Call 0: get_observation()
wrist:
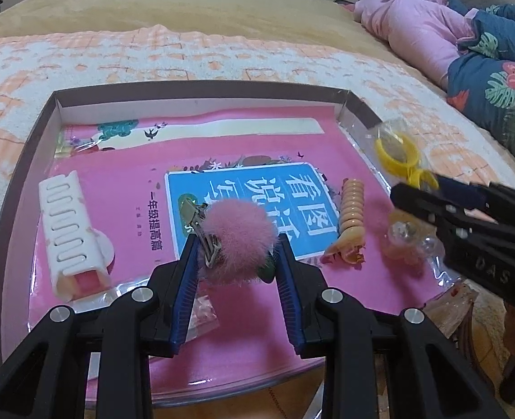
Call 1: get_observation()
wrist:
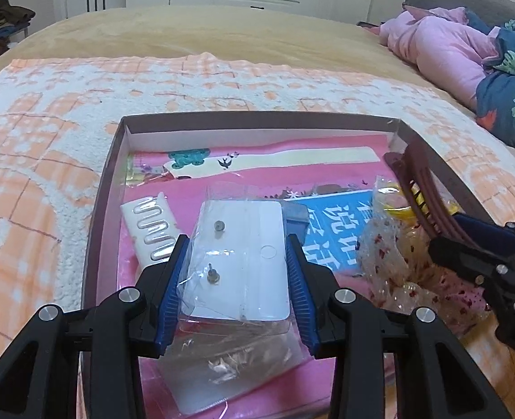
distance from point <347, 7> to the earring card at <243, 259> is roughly 293.7 cm
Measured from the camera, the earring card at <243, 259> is 11.0 cm away.
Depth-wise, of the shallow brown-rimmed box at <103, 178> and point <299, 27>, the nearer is the shallow brown-rimmed box at <103, 178>.
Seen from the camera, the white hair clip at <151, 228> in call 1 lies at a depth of 13.6 cm.
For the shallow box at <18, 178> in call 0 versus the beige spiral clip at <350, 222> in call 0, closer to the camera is the shallow box.
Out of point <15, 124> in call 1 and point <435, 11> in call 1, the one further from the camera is point <435, 11> in call 1.
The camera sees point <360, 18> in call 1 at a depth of 219.3 cm.
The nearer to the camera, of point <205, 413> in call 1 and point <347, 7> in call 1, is point <205, 413> in call 1.
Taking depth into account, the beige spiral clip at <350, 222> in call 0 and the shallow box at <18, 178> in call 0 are 21.5 cm apart.
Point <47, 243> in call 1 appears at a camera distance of 14.8 cm.
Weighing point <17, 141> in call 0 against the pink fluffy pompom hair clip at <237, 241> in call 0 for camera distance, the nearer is the pink fluffy pompom hair clip at <237, 241> in call 0.
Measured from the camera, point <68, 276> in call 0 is 9.6 cm away.
